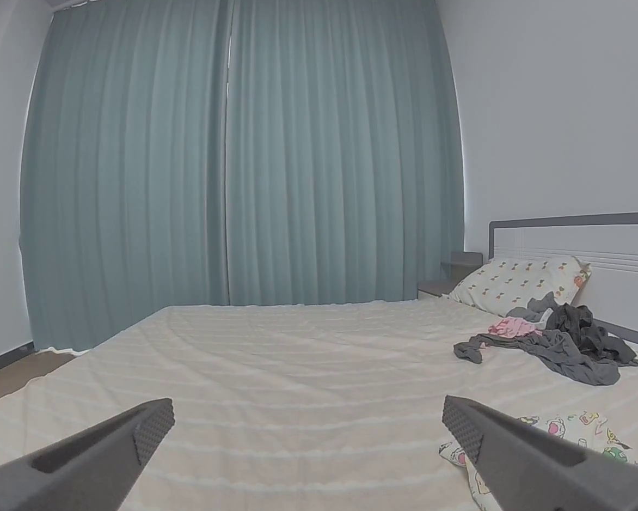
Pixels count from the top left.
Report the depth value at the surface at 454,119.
Around 75.1 in.
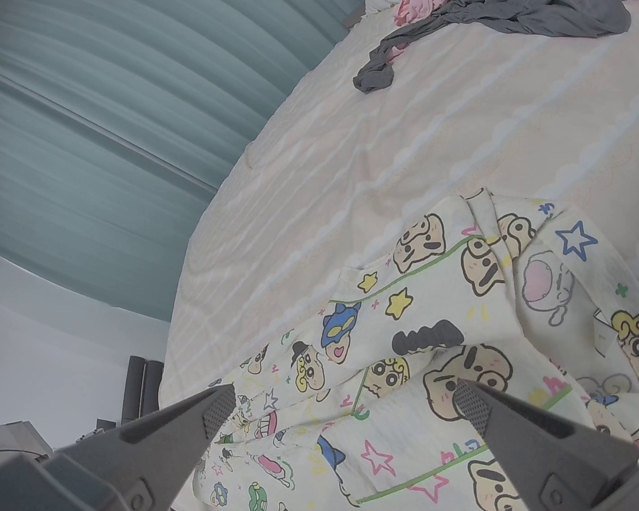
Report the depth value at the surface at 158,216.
Around 60.7 in.
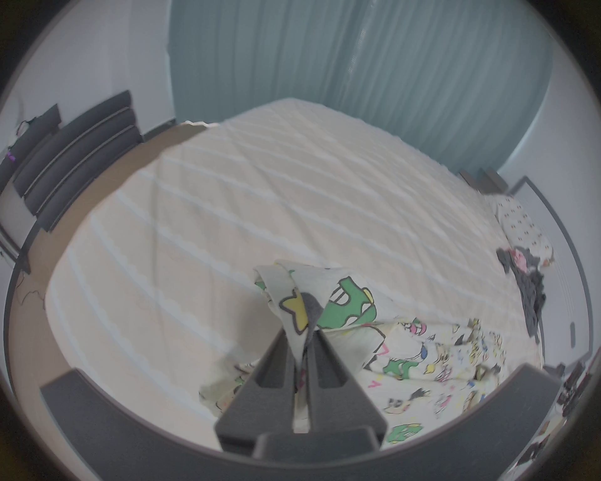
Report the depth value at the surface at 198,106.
Around 44.9 in.
